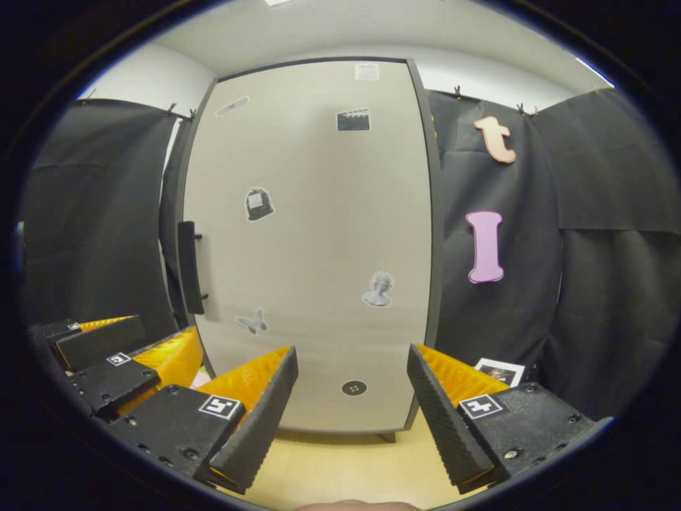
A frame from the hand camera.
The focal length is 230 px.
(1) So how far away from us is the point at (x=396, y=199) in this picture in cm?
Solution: 27
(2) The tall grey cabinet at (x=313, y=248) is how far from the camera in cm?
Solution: 29
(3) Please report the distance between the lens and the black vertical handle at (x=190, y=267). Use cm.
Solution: 27
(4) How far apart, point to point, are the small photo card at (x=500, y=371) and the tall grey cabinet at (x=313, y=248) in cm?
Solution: 62
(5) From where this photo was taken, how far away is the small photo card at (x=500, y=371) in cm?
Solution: 45
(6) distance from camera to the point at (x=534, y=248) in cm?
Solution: 76
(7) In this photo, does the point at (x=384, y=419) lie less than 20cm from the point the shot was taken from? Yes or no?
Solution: no
